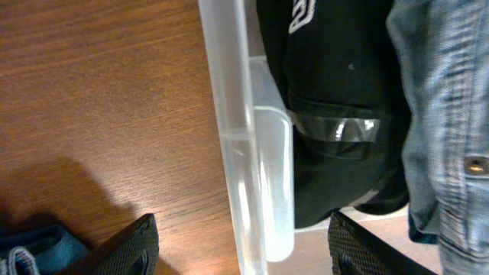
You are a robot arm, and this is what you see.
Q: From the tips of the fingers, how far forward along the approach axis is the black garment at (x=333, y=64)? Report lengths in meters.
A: 0.059
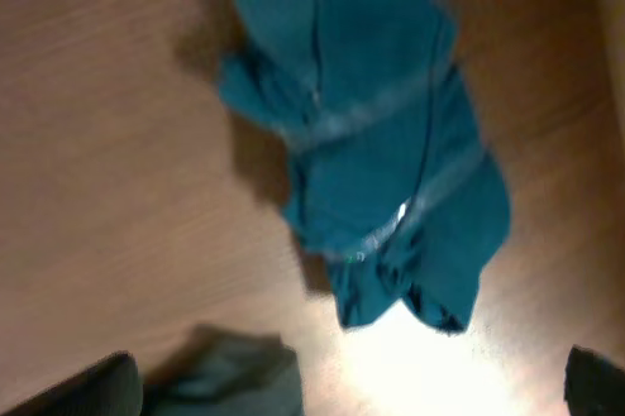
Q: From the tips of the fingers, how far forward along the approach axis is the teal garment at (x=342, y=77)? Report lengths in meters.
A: 0.164
